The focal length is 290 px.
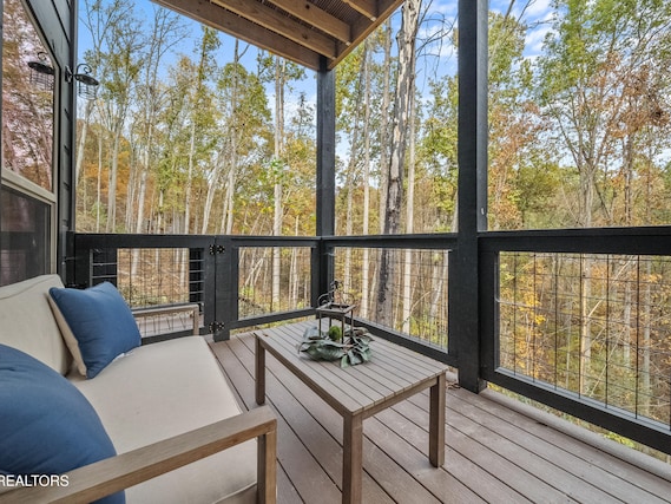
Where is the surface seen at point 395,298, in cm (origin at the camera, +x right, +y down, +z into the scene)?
(113, 86, 545)

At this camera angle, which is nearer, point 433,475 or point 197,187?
point 433,475

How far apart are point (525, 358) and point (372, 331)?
4.15 feet

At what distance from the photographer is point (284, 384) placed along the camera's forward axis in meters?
2.03

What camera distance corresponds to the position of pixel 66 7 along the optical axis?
2.43 meters

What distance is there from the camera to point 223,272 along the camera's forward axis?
9.48ft

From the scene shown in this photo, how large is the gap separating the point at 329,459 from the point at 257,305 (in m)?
2.72

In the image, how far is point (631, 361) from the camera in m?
3.12

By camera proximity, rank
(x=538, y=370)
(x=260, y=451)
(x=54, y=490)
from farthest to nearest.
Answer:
(x=538, y=370) → (x=260, y=451) → (x=54, y=490)

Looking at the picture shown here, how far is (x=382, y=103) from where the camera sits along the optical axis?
210 inches

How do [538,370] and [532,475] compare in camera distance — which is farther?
[538,370]

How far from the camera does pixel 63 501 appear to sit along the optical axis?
491mm

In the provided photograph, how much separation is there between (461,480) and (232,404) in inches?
39.7

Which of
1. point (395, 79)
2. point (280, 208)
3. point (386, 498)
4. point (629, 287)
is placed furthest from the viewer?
point (280, 208)

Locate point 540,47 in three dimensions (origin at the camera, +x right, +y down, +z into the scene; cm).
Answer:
(272, -270, 382)

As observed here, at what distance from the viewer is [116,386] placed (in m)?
1.22

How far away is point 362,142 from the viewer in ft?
19.8

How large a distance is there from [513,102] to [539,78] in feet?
1.33

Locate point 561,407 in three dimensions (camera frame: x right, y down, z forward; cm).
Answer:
(122, 84, 155)

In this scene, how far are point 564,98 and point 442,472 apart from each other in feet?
15.2

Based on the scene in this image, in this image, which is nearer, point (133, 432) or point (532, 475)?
point (133, 432)

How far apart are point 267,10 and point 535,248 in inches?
125

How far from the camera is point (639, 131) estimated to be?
3.18 metres
